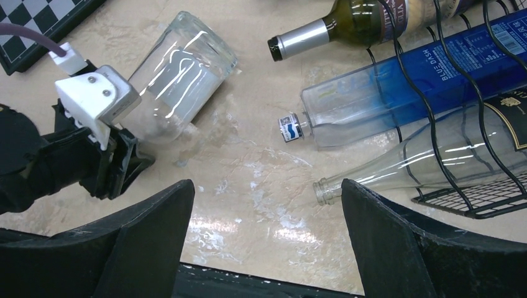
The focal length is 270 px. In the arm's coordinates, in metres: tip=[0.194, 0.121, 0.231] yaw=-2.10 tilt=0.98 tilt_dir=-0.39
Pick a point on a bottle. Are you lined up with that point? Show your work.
Bottle: pixel (365, 102)
Going straight down, the gripper lands at: (300, 197)
Offset right in the image ≈ 0.076 m
Offset up in the image ≈ 0.099 m
Image right, in the arm's axes = (cos(yaw), sin(yaw)) = (cos(-2.10), sin(-2.10)) = (-0.505, -0.863)
Image up, in the arm's axes = (-sin(yaw), cos(yaw)) = (0.863, -0.505)
Move = offset right × image right + offset up × image up = 0.076 × (-0.505, -0.863) + 0.099 × (0.863, -0.505) = (0.047, -0.116) m
Goal = tip + move = (0.194, 0.121) + (0.047, -0.116) = (0.241, 0.005) m
Distance to move = √(0.047² + (-0.116)²) = 0.125 m
Lined up (within 0.02 m)? 0.125 ≥ 0.02, so no
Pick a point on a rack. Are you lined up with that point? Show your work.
Rack: pixel (483, 201)
Going straight down, the gripper lands at: (300, 197)
Offset right in the image ≈ 0.162 m
Offset up in the image ≈ -0.002 m
Image right, in the arm's axes = (cos(yaw), sin(yaw)) = (cos(-2.10), sin(-2.10)) = (-0.505, -0.863)
Image up, in the arm's axes = (-sin(yaw), cos(yaw)) = (0.863, -0.505)
Move = offset right × image right + offset up × image up = 0.162 × (-0.505, -0.863) + (-0.002) × (0.863, -0.505) = (-0.084, -0.139) m
Goal = tip + move = (0.194, 0.121) + (-0.084, -0.139) = (0.110, -0.018) m
Distance to move = √((-0.084)² + (-0.139)²) = 0.162 m
Lined up (within 0.02 m)? 0.162 ≥ 0.02, so no
